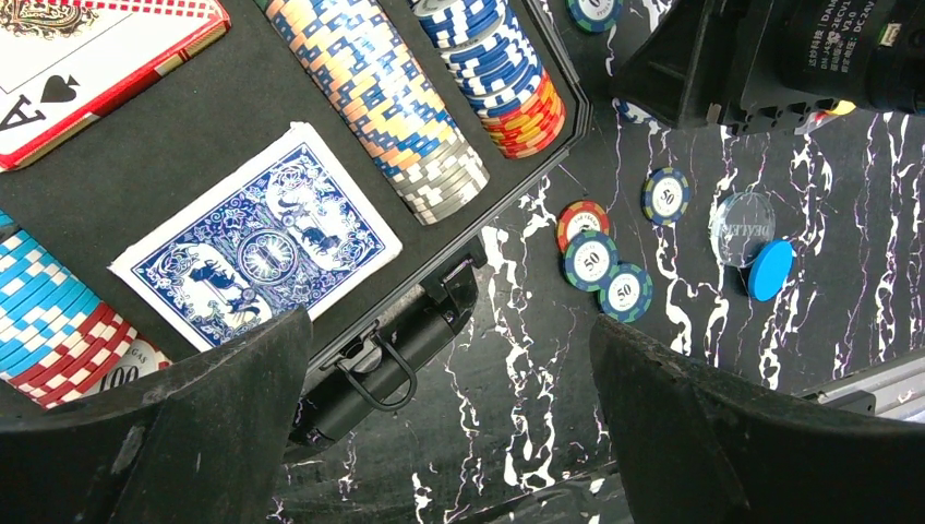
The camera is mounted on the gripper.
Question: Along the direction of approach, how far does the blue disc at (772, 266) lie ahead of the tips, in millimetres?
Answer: 153 millimetres

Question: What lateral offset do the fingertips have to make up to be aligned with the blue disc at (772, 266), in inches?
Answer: 10.0 inches to the right

